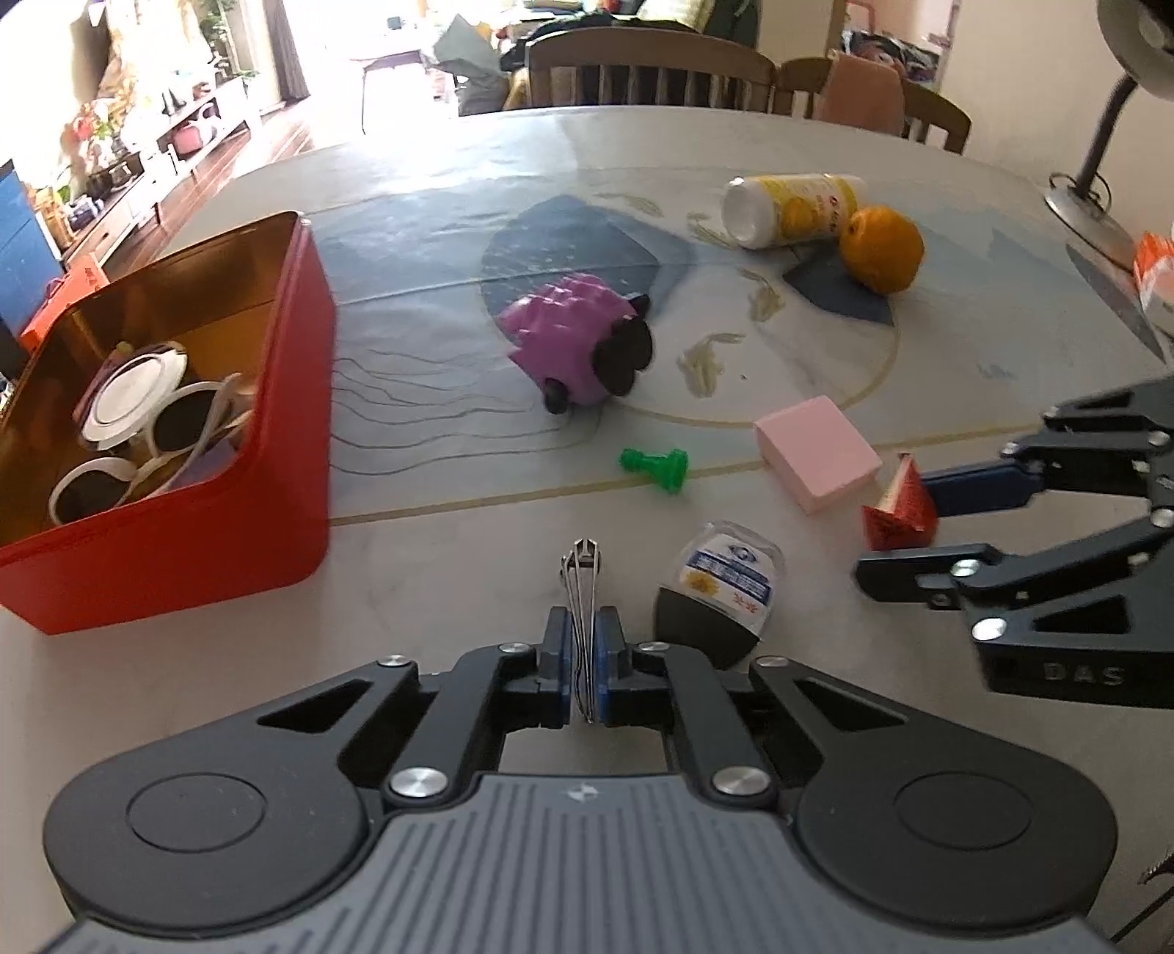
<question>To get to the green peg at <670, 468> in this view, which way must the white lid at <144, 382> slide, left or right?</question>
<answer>right</answer>
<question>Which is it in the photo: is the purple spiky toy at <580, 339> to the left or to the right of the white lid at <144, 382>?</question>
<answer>right</answer>
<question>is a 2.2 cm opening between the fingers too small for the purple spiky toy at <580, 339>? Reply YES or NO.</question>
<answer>YES</answer>
